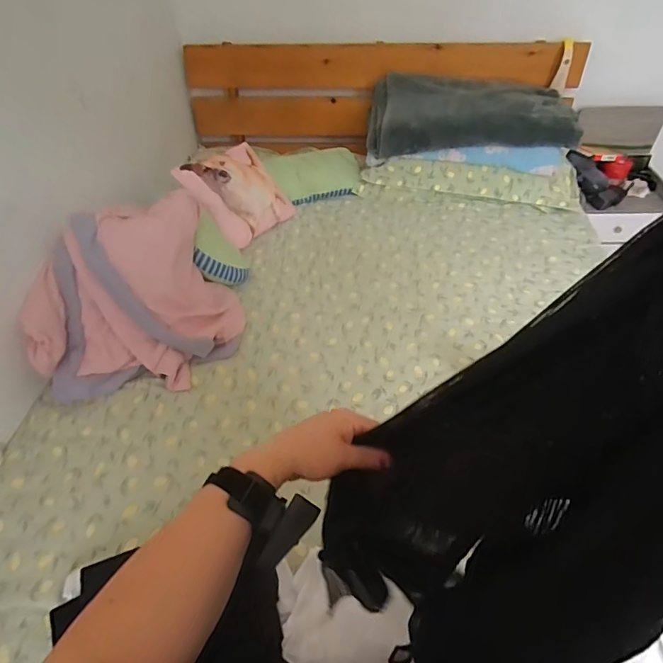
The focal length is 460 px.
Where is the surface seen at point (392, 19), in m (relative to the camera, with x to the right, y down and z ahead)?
(0.312, -1.607, 2.363)

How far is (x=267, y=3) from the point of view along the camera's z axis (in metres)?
2.027

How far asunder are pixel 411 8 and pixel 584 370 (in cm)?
269.2

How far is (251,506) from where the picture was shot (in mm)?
397

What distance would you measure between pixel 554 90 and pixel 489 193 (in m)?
0.471

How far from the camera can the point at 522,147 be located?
148.8 centimetres

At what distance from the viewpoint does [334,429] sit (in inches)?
17.00

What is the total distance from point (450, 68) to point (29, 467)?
1.828 metres

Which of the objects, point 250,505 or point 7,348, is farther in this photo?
point 7,348

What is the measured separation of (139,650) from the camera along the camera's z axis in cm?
31.0

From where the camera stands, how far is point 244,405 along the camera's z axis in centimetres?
100.9

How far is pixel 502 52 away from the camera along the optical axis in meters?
1.664

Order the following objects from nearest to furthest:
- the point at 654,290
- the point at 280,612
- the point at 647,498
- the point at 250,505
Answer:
1. the point at 654,290
2. the point at 647,498
3. the point at 250,505
4. the point at 280,612

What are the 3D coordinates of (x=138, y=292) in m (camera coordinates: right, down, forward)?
(-0.432, -0.086, 1.027)

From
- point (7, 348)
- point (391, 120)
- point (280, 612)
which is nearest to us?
point (280, 612)

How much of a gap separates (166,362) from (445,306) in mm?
726

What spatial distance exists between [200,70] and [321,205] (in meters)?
0.708

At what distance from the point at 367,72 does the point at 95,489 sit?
5.404 feet

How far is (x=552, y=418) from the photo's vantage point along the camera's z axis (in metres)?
0.313

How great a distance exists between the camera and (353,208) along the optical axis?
1.596 metres

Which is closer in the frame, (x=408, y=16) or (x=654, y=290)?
(x=654, y=290)

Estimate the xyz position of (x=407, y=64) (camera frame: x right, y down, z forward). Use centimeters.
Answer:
(28.5, -100.2, 171.9)

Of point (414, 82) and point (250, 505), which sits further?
point (414, 82)
